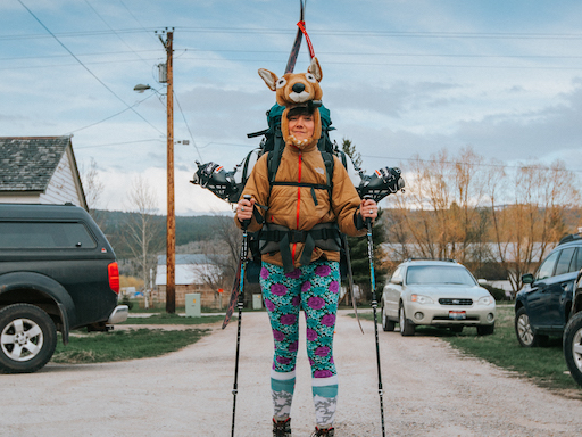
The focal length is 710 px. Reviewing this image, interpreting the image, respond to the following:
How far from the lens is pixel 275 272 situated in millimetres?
4475

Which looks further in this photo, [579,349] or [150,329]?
[150,329]

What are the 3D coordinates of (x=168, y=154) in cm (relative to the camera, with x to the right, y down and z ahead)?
(-423, -223, 2496)

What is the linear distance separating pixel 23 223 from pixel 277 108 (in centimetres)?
583

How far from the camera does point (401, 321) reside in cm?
1539

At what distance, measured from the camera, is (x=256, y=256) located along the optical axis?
4.77 metres

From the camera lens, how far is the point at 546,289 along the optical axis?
1095cm

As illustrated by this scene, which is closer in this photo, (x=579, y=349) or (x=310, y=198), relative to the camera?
(x=310, y=198)

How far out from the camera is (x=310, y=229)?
4440 mm

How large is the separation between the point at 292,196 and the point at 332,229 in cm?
33

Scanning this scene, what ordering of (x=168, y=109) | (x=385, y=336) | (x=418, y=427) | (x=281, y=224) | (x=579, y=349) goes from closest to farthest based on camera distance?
(x=281, y=224)
(x=418, y=427)
(x=579, y=349)
(x=385, y=336)
(x=168, y=109)

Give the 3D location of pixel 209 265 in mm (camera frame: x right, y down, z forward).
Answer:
(-8860, 5170, 78021)

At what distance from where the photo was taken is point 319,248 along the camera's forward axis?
4407 millimetres

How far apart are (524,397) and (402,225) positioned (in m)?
46.7

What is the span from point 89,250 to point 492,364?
580cm

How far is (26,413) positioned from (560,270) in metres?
8.21

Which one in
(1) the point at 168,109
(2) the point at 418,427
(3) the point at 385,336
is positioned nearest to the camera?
(2) the point at 418,427

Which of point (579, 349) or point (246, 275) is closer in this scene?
point (246, 275)

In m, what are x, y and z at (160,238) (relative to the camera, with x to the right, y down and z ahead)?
(-11.32, 1.75, 62.45)

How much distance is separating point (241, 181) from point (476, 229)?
50.0 meters

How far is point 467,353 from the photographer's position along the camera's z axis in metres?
11.4

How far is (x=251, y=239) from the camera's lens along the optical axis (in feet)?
15.6

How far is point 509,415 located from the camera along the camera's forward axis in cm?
582
